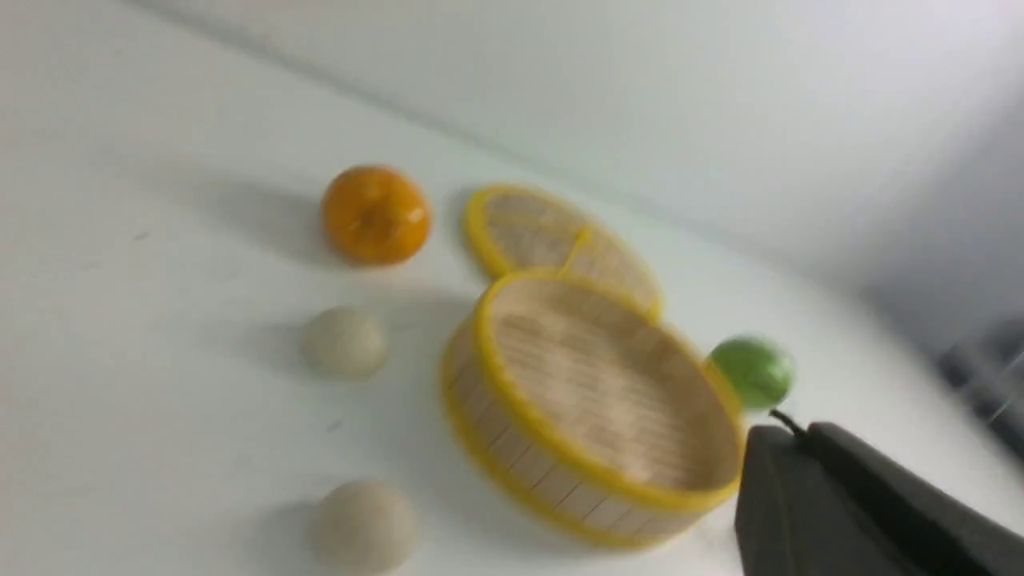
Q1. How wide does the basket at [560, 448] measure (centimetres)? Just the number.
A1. 19.1

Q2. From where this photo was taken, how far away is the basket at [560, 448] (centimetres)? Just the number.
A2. 40.5

